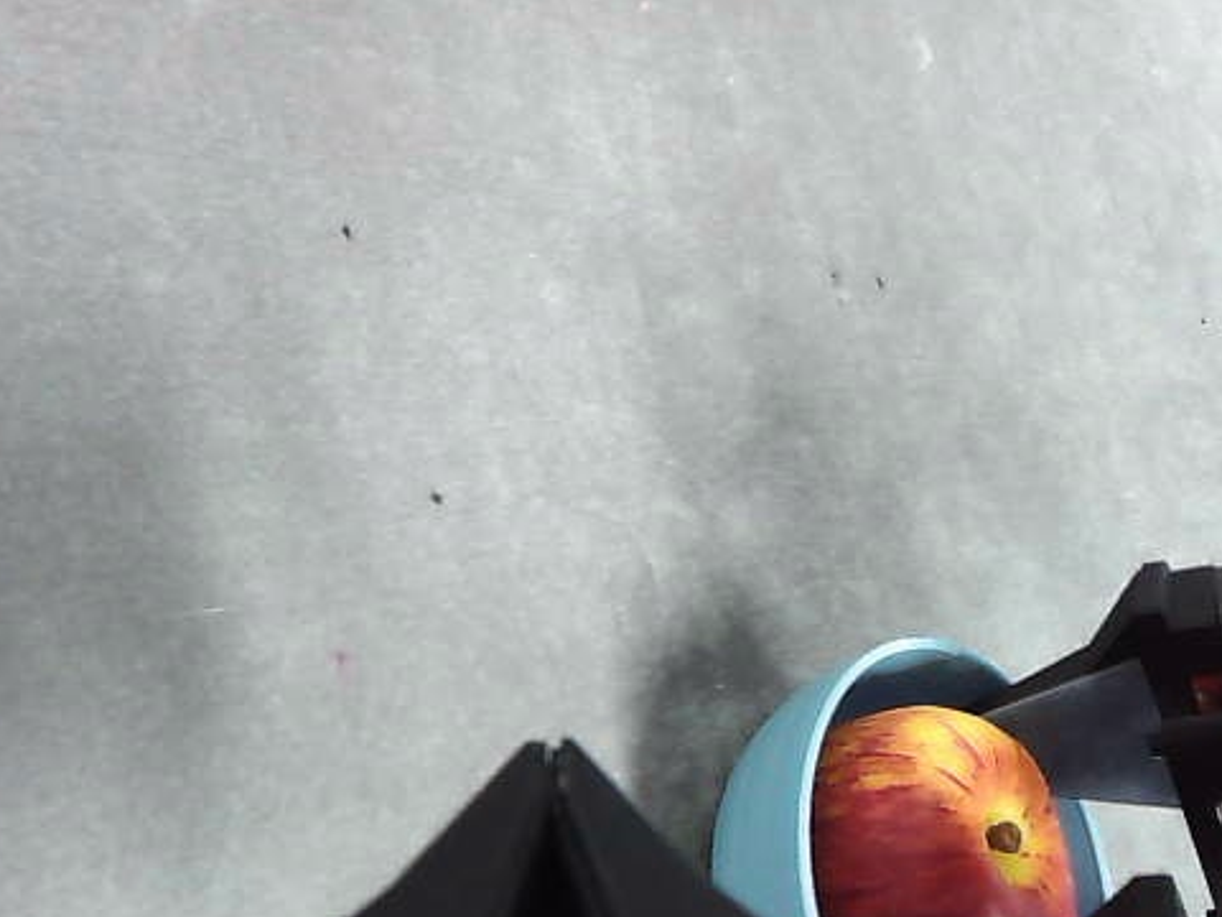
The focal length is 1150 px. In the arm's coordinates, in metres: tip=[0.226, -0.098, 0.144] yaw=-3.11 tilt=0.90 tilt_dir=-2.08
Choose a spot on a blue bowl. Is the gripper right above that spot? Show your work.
Blue bowl: pixel (765, 821)
Going straight down, the gripper lands at: (185, 910)
Gap right in the picture ≈ 0.116 m
Gap up in the picture ≈ 0.020 m
Picture right, in the arm's axes = (cos(yaw), sin(yaw)) = (cos(-3.11), sin(-3.11)) = (-1.000, -0.032)
Picture up, in the arm's axes = (-sin(yaw), cos(yaw)) = (0.032, -1.000)
Move = gap right × picture right + gap up × picture up = 0.116 × (-1.000, -0.032) + 0.020 × (0.032, -1.000) = (-0.115, -0.024) m
Target = tip + move = (0.226, -0.098) + (-0.115, -0.024) = (0.111, -0.122) m
Length of the move = √((-0.115)² + (-0.024)²) = 0.117 m
Lined up (within 0.02 m)? 0.117 ≥ 0.02, so no
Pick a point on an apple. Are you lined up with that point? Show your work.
Apple: pixel (940, 846)
Going straight down, the gripper lands at: (185, 910)
Gap right in the picture ≈ 0.149 m
Gap up in the picture ≈ 0.014 m
Picture right, in the arm's axes = (cos(yaw), sin(yaw)) = (cos(-3.11), sin(-3.11)) = (-1.000, -0.032)
Picture up, in the arm's axes = (-sin(yaw), cos(yaw)) = (0.032, -1.000)
Move = gap right × picture right + gap up × picture up = 0.149 × (-1.000, -0.032) + 0.014 × (0.032, -1.000) = (-0.149, -0.019) m
Target = tip + move = (0.226, -0.098) + (-0.149, -0.019) = (0.077, -0.117) m
Length of the move = √((-0.149)² + (-0.019)²) = 0.150 m
Lined up (within 0.02 m)? 0.150 ≥ 0.02, so no
